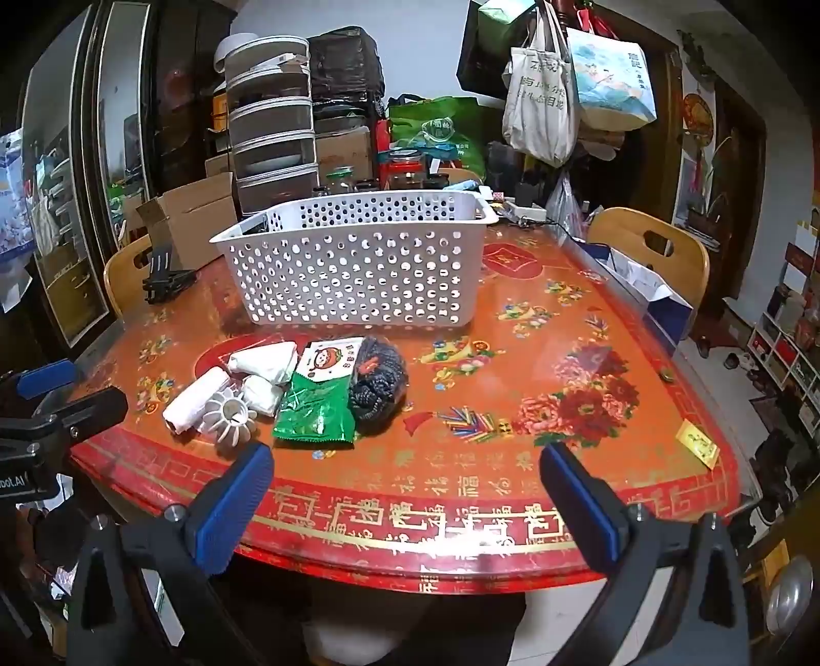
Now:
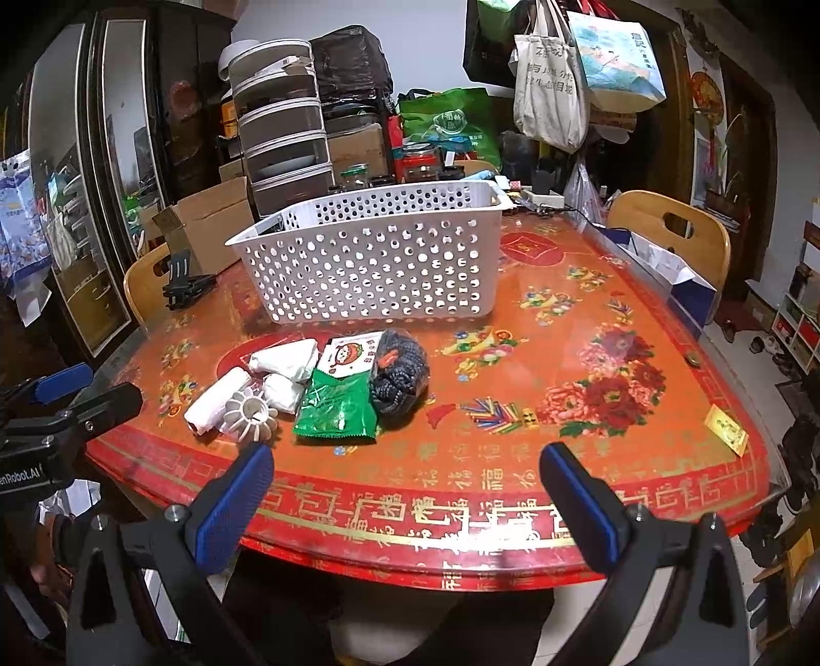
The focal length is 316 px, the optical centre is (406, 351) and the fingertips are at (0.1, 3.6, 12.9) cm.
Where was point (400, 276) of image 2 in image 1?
[382, 283]
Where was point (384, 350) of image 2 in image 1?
[365, 357]
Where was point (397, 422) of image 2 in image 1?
[375, 429]
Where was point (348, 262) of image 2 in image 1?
[331, 266]
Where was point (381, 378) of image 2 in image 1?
[361, 384]
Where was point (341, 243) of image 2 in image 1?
[326, 247]
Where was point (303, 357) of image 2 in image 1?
[283, 360]
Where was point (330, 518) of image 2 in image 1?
[309, 521]
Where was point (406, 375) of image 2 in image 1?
[386, 383]
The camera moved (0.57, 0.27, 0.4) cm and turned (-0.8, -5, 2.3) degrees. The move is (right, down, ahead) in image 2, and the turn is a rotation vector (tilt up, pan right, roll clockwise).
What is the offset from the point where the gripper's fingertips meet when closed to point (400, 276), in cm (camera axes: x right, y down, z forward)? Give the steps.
In image 1: (382, 283)
Lens distortion: small
With the camera's turn undone = (382, 283) rotated by (0.8, 5, -2.3) degrees = (407, 279)
Disparity in x = 407 - 400 = 7 px, too small to triangulate
Estimated depth ~ 29.2 cm
Right of the camera ~ -0.6 cm
Down from the camera ~ -7.1 cm
Offset = (right, down, depth) - fingertips = (-0.6, -7.1, 29.2) - (0.1, 3.6, 12.9) = (-0.7, -10.7, 16.3) cm
Would the fingertips close on that exact spot? no
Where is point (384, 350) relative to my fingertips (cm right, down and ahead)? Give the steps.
In image 1: (365, 357)
Lens distortion: small
With the camera's turn undone = (365, 357) rotated by (0.8, 5, -2.3) degrees = (393, 354)
Disparity in x = 393 - 384 = 9 px, too small to triangulate
Estimated depth ~ 23.8 cm
Right of the camera = (x - centre x) * depth / focal length = (384 - 406) * 23.8 / 316 = -1.7 cm
Down from the camera = (y - centre y) * depth / focal length = (350 - 351) * 23.8 / 316 = -0.1 cm
Offset = (right, down, depth) - fingertips = (-1.7, -0.1, 23.8) - (0.1, 3.6, 12.9) = (-1.8, -3.7, 10.9) cm
Would the fingertips close on that exact spot? no
